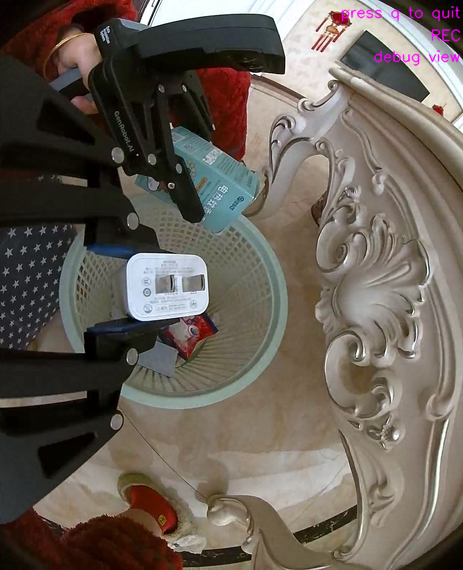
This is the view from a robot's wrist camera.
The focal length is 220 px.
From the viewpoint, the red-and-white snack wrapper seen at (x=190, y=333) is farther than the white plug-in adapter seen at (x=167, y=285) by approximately 222 millimeters.
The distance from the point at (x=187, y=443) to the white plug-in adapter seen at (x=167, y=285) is 393 millimeters.
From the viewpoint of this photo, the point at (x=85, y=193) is 51 millimeters away.
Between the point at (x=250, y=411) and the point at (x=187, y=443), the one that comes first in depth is the point at (x=187, y=443).
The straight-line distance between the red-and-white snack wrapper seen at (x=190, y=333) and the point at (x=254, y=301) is 106 millimeters.
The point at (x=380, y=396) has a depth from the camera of 119 millimeters.
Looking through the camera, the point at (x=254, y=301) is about 288 millimeters away.
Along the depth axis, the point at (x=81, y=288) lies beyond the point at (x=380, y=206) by 42 millimeters.
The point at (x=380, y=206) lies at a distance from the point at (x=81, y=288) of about 310 millimeters.
